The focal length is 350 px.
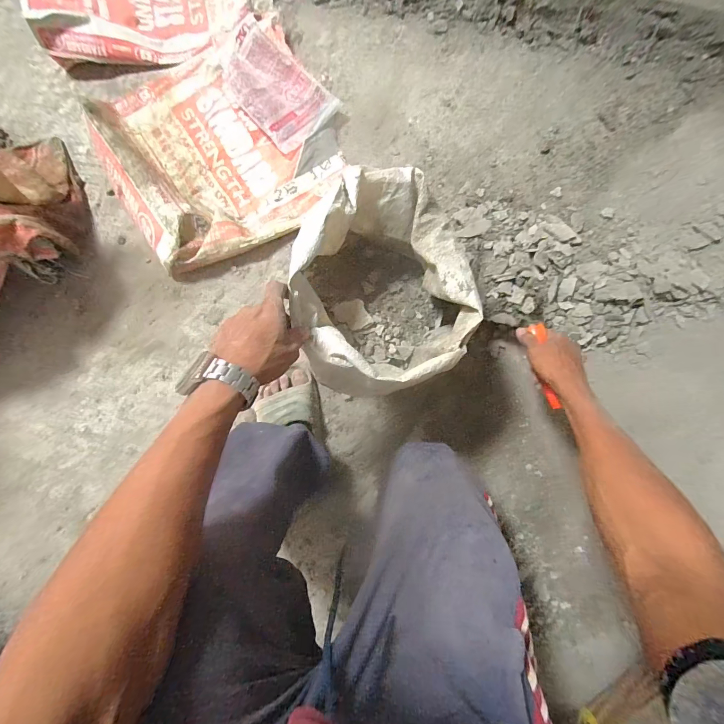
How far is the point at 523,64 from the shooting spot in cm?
73.8

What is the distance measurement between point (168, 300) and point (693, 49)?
116.0cm

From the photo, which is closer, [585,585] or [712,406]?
[585,585]

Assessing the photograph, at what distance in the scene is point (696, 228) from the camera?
674 millimetres

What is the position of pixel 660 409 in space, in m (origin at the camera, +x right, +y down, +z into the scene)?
(0.677, 0.109, 0.796)

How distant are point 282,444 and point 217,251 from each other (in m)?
0.41

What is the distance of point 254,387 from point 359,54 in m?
0.84

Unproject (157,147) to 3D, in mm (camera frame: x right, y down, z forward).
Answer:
(-438, -460, 751)

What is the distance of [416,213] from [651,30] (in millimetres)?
694

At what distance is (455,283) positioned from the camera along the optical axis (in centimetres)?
45.1

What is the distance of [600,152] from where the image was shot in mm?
706

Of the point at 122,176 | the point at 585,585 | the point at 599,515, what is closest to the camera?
the point at 599,515

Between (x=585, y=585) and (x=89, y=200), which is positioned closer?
(x=585, y=585)

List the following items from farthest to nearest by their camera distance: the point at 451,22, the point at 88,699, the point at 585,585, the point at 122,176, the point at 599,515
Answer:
1. the point at 451,22
2. the point at 122,176
3. the point at 585,585
4. the point at 599,515
5. the point at 88,699

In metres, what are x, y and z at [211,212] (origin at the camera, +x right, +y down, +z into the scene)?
(-0.301, -0.298, 0.699)

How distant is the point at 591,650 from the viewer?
59.9 cm

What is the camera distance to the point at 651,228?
681mm

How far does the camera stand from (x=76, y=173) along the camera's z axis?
75.5 cm

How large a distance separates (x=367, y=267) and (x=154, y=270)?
1.455ft

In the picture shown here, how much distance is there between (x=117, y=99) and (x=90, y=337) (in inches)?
20.63

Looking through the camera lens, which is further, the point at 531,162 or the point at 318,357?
the point at 531,162

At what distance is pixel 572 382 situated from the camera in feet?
1.49

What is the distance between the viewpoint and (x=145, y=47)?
0.75 metres
